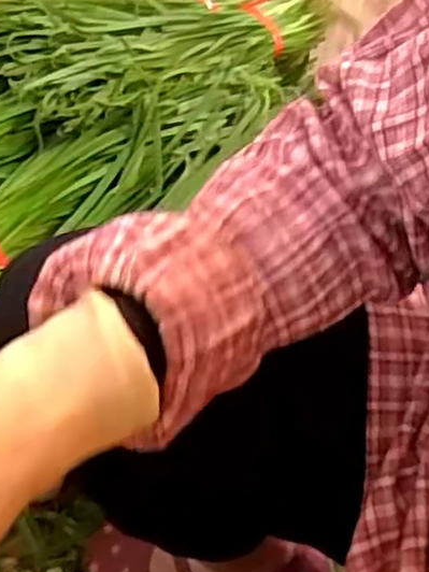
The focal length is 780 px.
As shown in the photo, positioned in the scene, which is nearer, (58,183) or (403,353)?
(403,353)

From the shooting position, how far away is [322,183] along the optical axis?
36.7cm

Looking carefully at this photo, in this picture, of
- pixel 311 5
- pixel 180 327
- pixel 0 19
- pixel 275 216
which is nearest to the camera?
pixel 180 327

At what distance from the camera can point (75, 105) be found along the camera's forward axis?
72.5 cm

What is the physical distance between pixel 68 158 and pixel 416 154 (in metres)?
0.475

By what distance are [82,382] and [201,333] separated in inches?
2.13

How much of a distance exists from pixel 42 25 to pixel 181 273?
1.912ft

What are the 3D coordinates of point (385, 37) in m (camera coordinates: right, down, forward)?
(0.085, -0.124, 0.376)

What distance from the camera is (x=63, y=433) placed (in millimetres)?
303

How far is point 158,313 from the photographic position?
326 millimetres

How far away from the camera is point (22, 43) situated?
31.77 inches

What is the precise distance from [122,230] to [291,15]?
650mm

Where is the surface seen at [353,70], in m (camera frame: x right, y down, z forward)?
(0.068, -0.106, 0.372)

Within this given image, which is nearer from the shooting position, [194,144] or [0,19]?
[194,144]

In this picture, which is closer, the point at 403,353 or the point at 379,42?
the point at 379,42

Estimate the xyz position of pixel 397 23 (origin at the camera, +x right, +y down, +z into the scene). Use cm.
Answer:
(9.1, -13.1, 37.6)

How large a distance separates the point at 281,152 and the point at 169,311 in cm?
11.0

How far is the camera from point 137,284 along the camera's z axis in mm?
331

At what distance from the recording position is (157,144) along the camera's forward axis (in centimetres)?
73.7

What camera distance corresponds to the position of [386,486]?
0.427m

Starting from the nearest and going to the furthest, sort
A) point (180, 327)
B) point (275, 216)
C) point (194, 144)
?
point (180, 327) → point (275, 216) → point (194, 144)

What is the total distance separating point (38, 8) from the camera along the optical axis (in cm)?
83.1

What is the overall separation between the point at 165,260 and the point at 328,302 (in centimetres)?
9.0
